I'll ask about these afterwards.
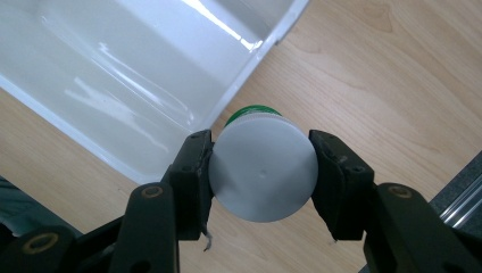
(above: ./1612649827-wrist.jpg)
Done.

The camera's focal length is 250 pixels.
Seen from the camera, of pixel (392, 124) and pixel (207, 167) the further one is pixel (392, 124).
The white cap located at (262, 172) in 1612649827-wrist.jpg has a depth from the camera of 3.5 in.
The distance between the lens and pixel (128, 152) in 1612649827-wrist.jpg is 11.3 in.
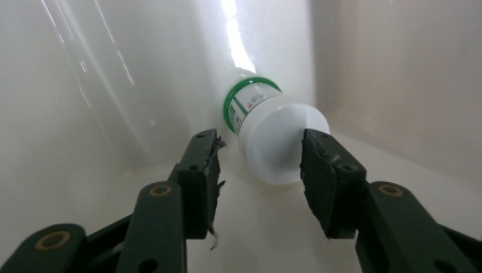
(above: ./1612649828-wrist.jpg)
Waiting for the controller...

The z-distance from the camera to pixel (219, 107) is 6.0 in.
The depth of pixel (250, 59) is 5.7 in.
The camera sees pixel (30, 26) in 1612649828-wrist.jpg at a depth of 4.5 in.
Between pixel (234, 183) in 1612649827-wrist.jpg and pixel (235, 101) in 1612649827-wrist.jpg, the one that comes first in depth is pixel (234, 183) in 1612649827-wrist.jpg.
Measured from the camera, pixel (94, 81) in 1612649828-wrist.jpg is 5.1 in away.
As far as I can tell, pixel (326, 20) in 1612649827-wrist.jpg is 10.1 in from the camera.
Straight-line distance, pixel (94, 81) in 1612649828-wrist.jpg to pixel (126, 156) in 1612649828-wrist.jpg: 1.8 in.
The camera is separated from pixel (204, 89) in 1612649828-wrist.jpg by 5.7 in.
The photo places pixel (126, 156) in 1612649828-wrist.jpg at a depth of 5.9 in.
